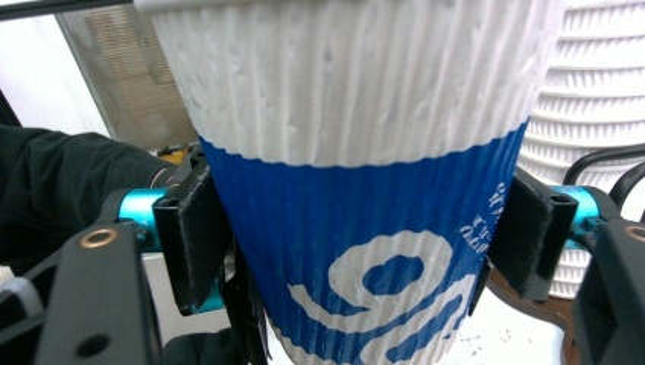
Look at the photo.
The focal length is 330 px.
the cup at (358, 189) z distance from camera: 6 cm
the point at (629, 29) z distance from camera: 16 cm
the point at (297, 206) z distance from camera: 6 cm
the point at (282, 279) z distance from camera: 8 cm
